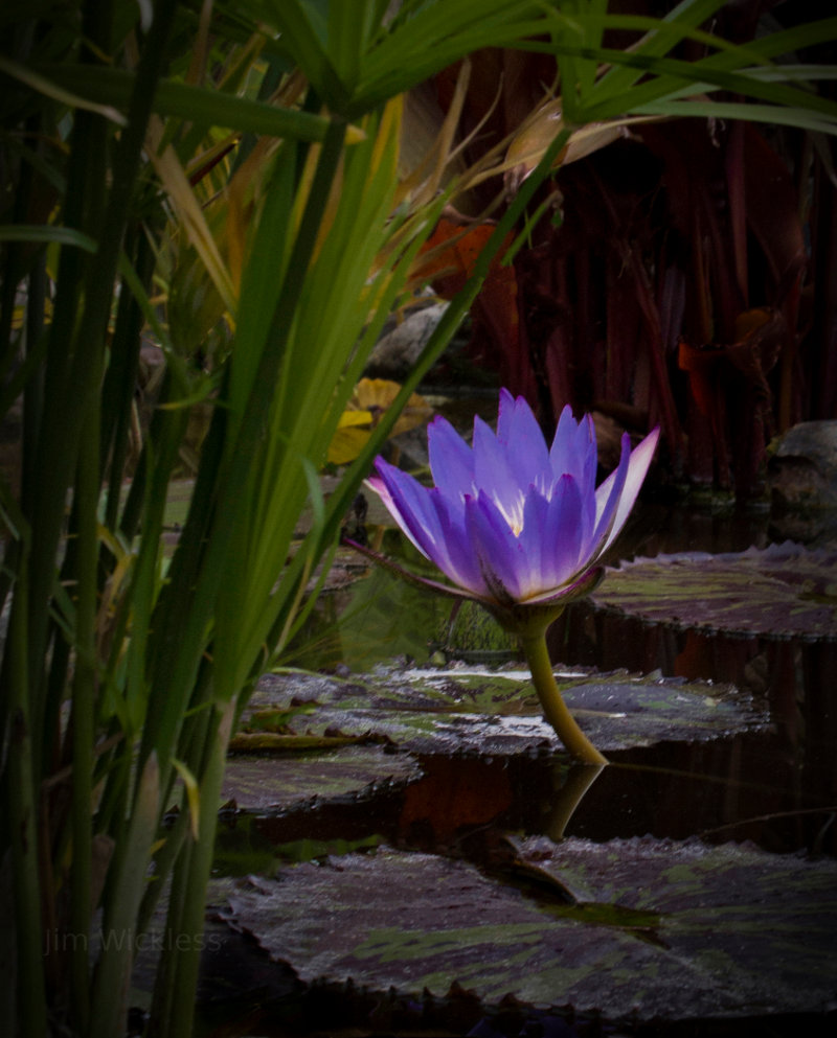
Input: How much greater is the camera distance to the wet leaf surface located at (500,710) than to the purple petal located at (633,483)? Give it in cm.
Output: 11.8 cm
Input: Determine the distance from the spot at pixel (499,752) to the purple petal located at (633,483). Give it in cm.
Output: 14.9 cm
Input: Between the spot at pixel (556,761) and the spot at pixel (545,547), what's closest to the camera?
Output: The spot at pixel (545,547)
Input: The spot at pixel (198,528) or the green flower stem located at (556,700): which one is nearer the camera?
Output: The spot at pixel (198,528)
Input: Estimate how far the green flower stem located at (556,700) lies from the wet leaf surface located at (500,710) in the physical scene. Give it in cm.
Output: 13.0 cm
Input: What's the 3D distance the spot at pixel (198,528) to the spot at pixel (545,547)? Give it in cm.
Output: 19.3 cm
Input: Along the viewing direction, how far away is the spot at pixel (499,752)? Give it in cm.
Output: 67.9 cm
